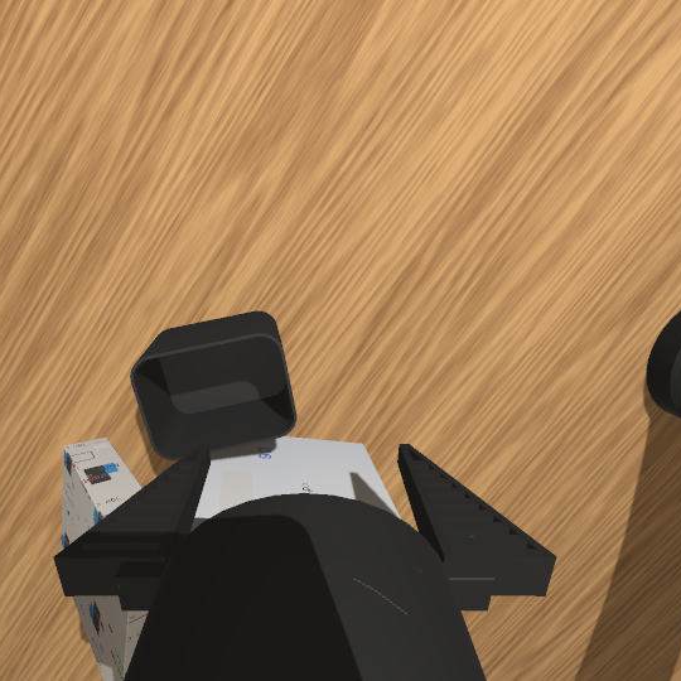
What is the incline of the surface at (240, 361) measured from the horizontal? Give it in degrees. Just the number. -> 0
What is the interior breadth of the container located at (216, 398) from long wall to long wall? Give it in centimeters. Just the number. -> 5.2
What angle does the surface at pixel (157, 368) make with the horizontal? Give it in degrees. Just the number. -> 88
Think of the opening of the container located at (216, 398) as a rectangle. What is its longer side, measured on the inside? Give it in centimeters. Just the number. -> 6.9
